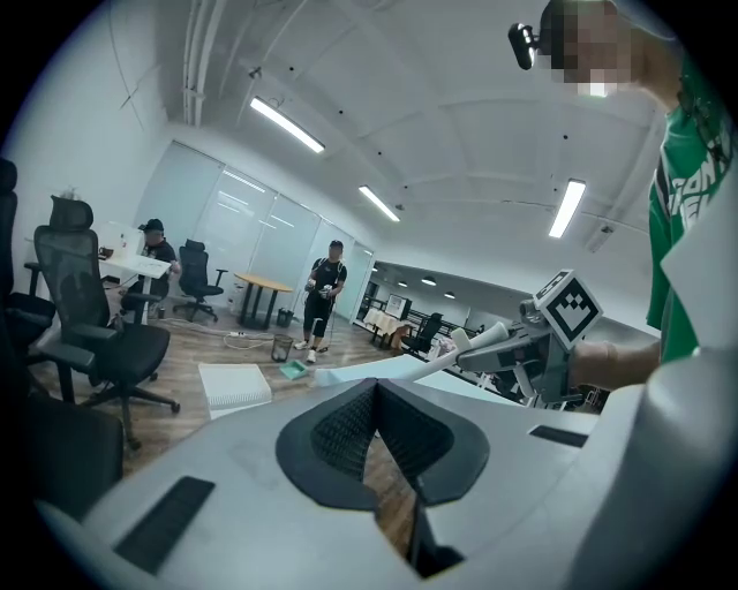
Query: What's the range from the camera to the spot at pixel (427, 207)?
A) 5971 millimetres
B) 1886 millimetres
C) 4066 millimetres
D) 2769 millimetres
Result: C
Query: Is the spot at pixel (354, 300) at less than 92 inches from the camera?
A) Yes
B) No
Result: B
